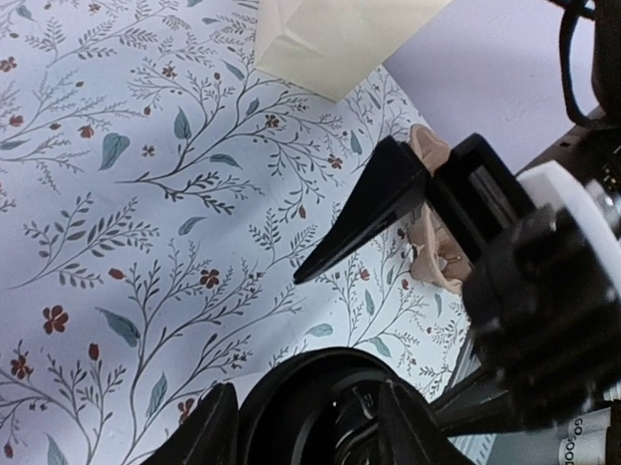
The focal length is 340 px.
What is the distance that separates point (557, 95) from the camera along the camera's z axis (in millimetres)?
409

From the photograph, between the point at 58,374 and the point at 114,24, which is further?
the point at 114,24

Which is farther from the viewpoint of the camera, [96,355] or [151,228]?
[151,228]

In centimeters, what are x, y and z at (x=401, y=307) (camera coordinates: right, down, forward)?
(8.8, 7.2, 31.6)

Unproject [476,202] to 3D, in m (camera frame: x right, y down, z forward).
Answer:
(0.072, -0.013, 0.134)

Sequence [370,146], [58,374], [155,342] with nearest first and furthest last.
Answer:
1. [58,374]
2. [155,342]
3. [370,146]

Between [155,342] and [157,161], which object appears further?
[157,161]

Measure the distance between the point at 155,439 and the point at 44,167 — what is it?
183 millimetres

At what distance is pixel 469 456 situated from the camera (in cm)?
29.9

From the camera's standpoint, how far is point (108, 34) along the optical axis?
0.229 meters

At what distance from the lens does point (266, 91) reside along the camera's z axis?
0.317 metres

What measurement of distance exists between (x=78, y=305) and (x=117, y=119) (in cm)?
13.6

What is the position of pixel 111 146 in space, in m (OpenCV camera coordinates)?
(-0.140, -0.060, 0.205)

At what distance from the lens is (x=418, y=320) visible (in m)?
0.325

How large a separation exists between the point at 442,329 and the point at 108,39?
0.438 meters

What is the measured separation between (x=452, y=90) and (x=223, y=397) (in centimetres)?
57.6

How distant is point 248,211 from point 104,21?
229 millimetres

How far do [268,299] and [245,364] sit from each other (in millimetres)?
50

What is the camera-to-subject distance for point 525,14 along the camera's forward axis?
0.370 meters

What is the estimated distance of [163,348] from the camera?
18.4cm

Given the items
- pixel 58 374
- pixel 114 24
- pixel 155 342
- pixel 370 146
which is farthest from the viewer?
pixel 370 146

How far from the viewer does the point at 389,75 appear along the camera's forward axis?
1.641 feet

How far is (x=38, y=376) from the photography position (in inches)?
5.24
